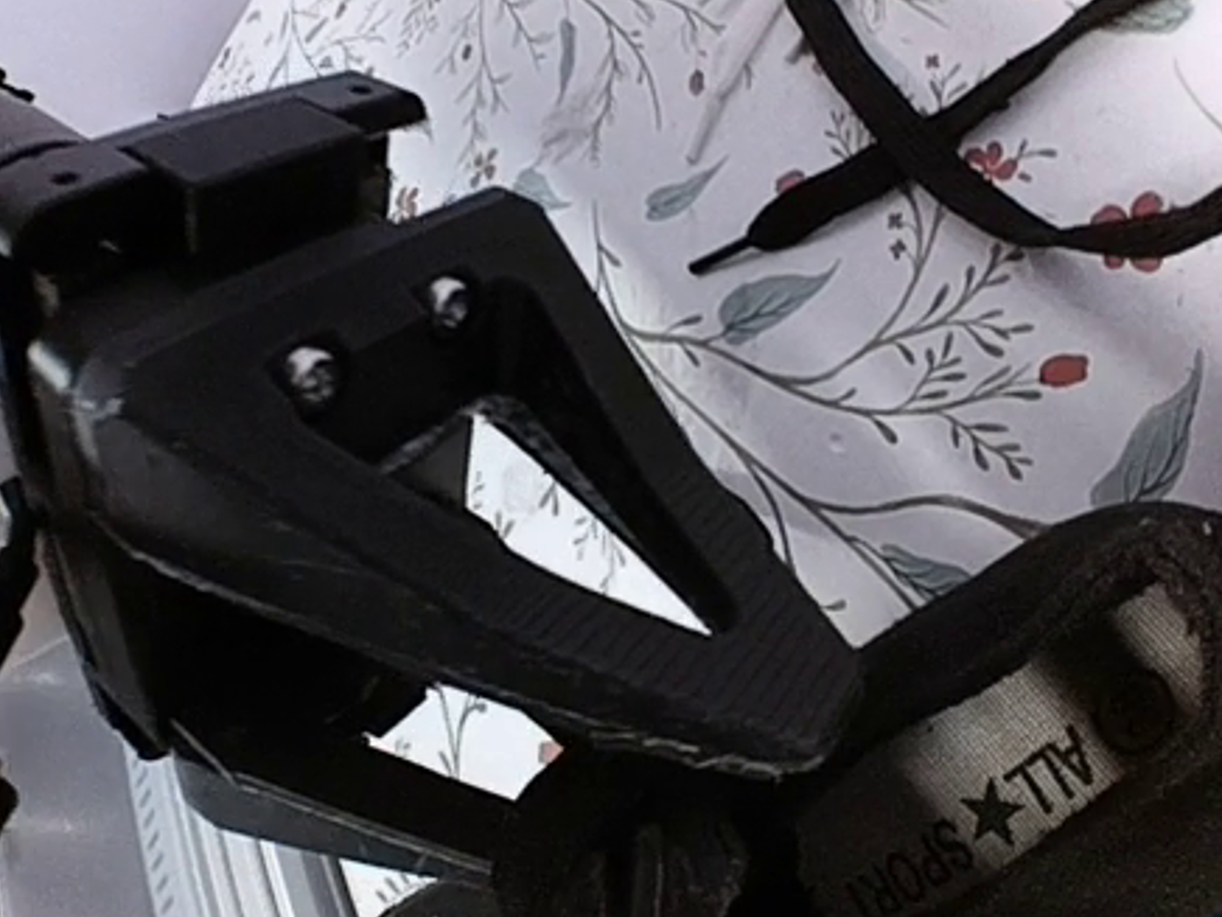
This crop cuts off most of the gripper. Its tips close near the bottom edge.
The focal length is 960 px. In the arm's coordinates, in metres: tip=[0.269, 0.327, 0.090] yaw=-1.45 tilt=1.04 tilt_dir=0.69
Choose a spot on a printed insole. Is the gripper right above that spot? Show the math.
Printed insole: at (957, 797)
Spot straight below the gripper: (912, 828)
Gap right in the image ≈ 0.009 m
Gap up in the image ≈ 0.005 m
Image right, in the arm's axes = (cos(yaw), sin(yaw)) = (cos(-1.45), sin(-1.45)) = (0.121, -0.993)
Image up, in the arm's axes = (-sin(yaw), cos(yaw)) = (0.993, 0.121)
Move = gap right · image right + gap up · image up = 0.009 · (0.121, -0.993) + 0.005 · (0.993, 0.121) = (0.006, -0.008) m
New position = tip + move = (0.269, 0.327) + (0.006, -0.008) = (0.275, 0.319) m
Length of the move = √(0.006² + (-0.008)²) = 0.010 m
Lined up (within 0.02 m)? 0.010 < 0.02, so yes
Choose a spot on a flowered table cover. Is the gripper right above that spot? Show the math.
Flowered table cover: at (912, 391)
Spot straight below the gripper: (912, 828)
Gap right in the image ≈ -0.001 m
Gap up in the image ≈ 0.082 m
Image right, in the arm's axes = (cos(yaw), sin(yaw)) = (cos(-1.45), sin(-1.45)) = (0.121, -0.993)
Image up, in the arm's axes = (-sin(yaw), cos(yaw)) = (0.993, 0.121)
Move = gap right · image right + gap up · image up = -0.001 · (0.121, -0.993) + 0.082 · (0.993, 0.121) = (0.081, 0.011) m
New position = tip + move = (0.269, 0.327) + (0.081, 0.011) = (0.350, 0.338) m
Length of the move = √(0.081² + 0.011²) = 0.082 m
Lined up (within 0.02 m)? 0.082 ≥ 0.02, so no
